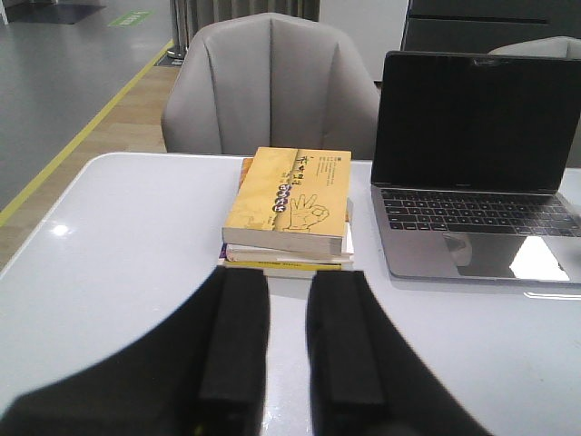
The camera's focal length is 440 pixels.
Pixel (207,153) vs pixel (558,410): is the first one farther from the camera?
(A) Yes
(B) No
(A)

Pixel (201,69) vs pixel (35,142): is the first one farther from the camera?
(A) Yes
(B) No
(B)

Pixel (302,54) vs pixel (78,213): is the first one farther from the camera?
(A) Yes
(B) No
(A)

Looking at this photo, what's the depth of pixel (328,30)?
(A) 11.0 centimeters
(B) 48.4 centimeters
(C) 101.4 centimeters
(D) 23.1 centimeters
(C)

